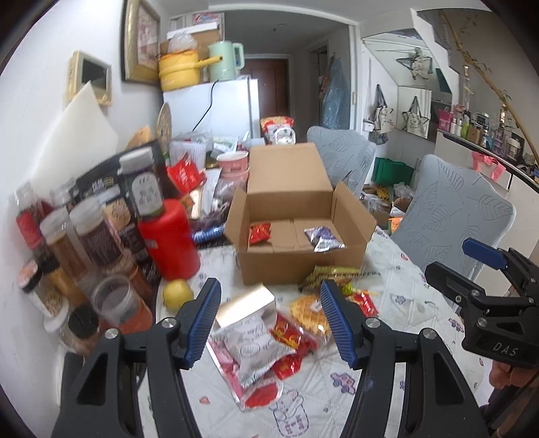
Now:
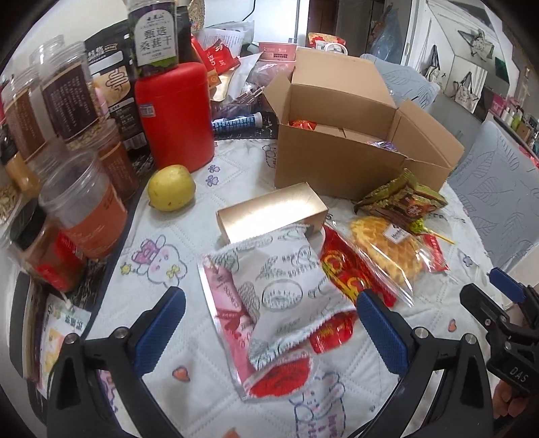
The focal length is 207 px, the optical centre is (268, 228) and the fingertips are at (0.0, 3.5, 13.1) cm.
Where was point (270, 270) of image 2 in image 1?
[242, 338]
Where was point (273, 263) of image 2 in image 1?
[243, 335]
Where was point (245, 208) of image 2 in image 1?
[226, 307]
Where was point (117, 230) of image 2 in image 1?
[148, 325]
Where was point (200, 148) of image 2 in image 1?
[190, 263]
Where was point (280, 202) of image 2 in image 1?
[245, 300]
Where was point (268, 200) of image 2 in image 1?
[238, 299]
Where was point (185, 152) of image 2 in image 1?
[180, 268]
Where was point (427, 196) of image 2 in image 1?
[343, 274]
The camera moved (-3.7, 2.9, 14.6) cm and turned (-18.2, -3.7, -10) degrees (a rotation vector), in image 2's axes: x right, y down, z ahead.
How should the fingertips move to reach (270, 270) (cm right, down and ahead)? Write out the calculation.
In image 1: (242, 338)
Lens distortion: too large to triangulate
Depth by eye ≈ 13.8 cm
Right of the camera = (x - centre x) * depth / focal length = (270 - 268) * 13.8 / 207 = 0.1 cm
Down from the camera = (y - centre y) * depth / focal length = (270 - 228) * 13.8 / 207 = 2.8 cm
From the fingertips = (right, down, depth) - fingertips = (0.1, 2.8, 13.8) - (0.0, 3.5, 13.1) = (0.1, -0.7, 0.7) cm
Between the fingers? maybe
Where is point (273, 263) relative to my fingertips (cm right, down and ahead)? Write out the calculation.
In image 1: (243, 335)
Lens distortion: too large to triangulate
Depth by eye ≈ 13.9 cm
Right of the camera = (x - centre x) * depth / focal length = (273 - 268) * 13.9 / 207 = 0.3 cm
Down from the camera = (y - centre y) * depth / focal length = (263 - 228) * 13.9 / 207 = 2.4 cm
From the fingertips = (right, down, depth) - fingertips = (0.3, 2.4, 13.9) - (0.0, 3.5, 13.1) = (0.3, -1.1, 0.8) cm
Between the fingers? maybe
